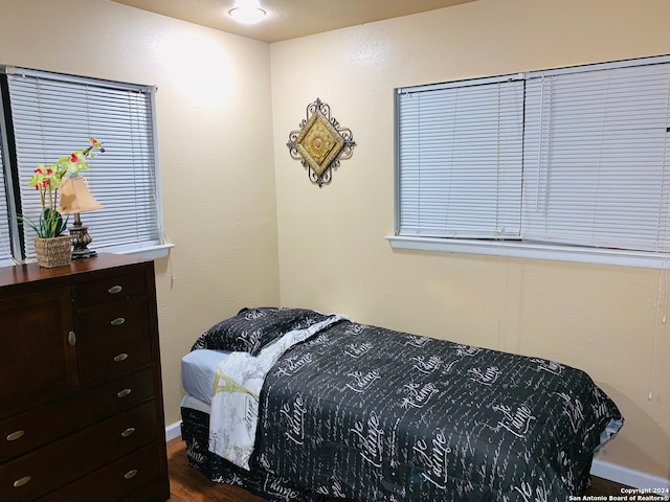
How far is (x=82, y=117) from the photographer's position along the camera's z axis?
2.61m

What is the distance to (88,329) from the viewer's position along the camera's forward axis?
7.01 feet

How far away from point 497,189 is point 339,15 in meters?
1.36

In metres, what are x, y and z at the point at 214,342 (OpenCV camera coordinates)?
(-0.68, 0.52, 2.89)

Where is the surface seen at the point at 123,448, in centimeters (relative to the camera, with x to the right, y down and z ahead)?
(-96, 89, 232)

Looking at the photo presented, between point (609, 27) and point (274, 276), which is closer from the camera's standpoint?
point (609, 27)

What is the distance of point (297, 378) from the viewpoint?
244 cm

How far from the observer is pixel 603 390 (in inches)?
103

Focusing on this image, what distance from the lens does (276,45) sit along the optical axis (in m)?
3.56

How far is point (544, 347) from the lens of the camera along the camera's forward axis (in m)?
2.77

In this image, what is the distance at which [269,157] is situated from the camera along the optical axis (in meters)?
3.66

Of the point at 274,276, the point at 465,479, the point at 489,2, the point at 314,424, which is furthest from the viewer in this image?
the point at 274,276

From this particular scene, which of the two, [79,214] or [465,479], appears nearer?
[465,479]

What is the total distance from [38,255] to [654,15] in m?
2.92

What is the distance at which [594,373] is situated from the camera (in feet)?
8.66

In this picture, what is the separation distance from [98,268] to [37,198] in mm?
601

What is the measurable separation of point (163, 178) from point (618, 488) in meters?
2.94

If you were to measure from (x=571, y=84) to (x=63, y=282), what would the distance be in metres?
2.51

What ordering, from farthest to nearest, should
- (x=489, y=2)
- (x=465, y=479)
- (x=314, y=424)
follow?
1. (x=489, y=2)
2. (x=314, y=424)
3. (x=465, y=479)

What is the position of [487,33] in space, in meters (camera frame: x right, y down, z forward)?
(0.82, -1.16, 2.74)

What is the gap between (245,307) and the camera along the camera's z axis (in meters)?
3.53

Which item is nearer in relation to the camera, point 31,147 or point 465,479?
point 465,479

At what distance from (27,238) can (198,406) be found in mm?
1194
